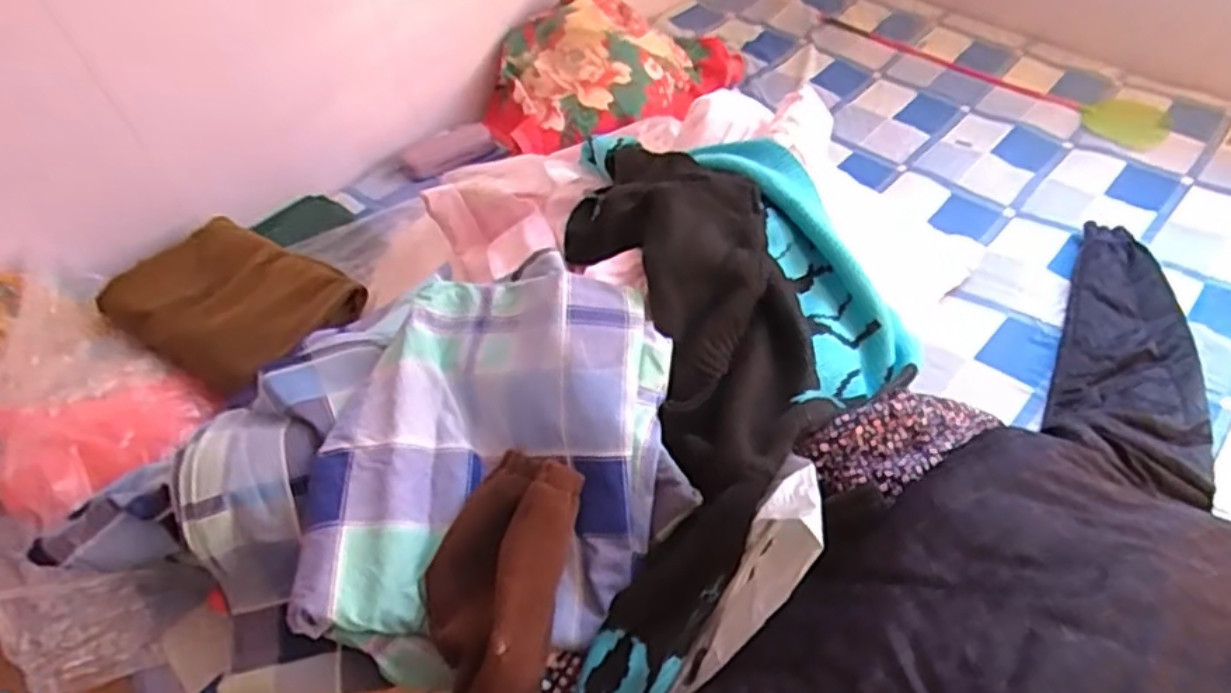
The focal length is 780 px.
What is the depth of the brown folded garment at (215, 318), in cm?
111.8
